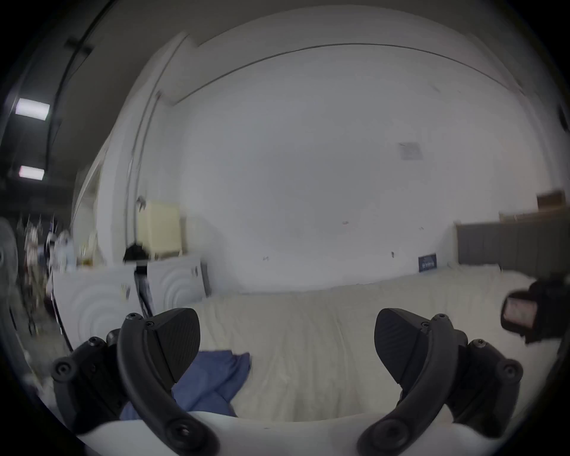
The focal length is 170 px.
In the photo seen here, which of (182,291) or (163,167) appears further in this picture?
(163,167)

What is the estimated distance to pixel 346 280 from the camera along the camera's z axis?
1.16 metres

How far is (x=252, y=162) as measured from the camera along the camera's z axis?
4.641 ft

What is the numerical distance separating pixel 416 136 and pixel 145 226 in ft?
8.01

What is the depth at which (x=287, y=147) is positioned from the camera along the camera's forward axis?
1331 millimetres

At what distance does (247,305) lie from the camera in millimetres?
1030

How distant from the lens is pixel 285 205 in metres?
1.32

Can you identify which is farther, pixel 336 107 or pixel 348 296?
pixel 336 107

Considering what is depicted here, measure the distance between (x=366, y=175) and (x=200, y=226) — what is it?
61.23 inches

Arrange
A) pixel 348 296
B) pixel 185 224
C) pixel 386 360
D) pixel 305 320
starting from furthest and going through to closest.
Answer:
pixel 185 224, pixel 348 296, pixel 305 320, pixel 386 360

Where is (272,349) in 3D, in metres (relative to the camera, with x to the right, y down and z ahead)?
(-0.048, 0.445, 0.519)

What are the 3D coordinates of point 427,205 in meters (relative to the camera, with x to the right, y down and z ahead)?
(1.105, -0.181, 1.006)

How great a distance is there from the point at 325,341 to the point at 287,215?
95.5cm

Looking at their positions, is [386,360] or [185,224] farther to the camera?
[185,224]

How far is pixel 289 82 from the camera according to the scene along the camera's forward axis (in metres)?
1.35

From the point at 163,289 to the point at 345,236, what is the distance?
1341 mm

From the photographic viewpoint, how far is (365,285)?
3.383 ft

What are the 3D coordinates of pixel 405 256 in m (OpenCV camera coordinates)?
(0.898, 0.212, 1.047)

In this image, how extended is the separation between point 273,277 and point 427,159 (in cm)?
161.9

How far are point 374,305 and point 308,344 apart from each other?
0.40 meters

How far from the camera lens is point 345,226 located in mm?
1189

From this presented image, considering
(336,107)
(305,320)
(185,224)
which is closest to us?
(305,320)

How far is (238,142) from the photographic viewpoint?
4.812ft
